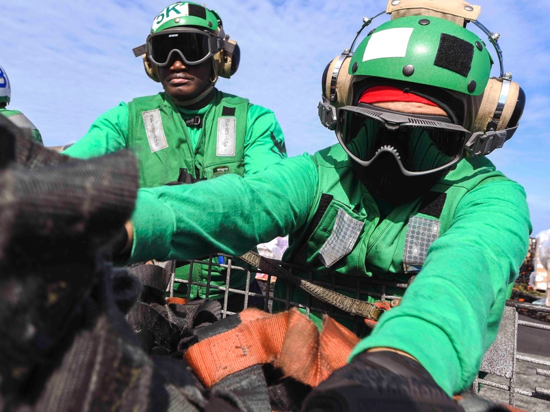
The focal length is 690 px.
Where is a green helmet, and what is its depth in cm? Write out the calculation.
Position in the image: (425, 55)
Edges: (358, 47), (492, 63)
Span in pixels = sqrt((492 - 358)^2 + (63 - 47)^2) = 135 px
Actual span: about 21.1 cm
Depth = focal length * actual span / span in pixels = 690 * 21.1 / 135 = 107.8 cm
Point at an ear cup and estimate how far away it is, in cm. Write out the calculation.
Position in the image: (499, 106)
Edges: (482, 131), (515, 82)
Span in pixels = sqrt((515 - 482)^2 + (131 - 82)^2) = 59 px
Actual span: about 9.5 cm
Depth = focal length * actual span / span in pixels = 690 * 9.5 / 59 = 111.1 cm
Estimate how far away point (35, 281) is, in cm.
51.4
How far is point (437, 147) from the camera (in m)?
1.05
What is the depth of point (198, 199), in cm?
86.5
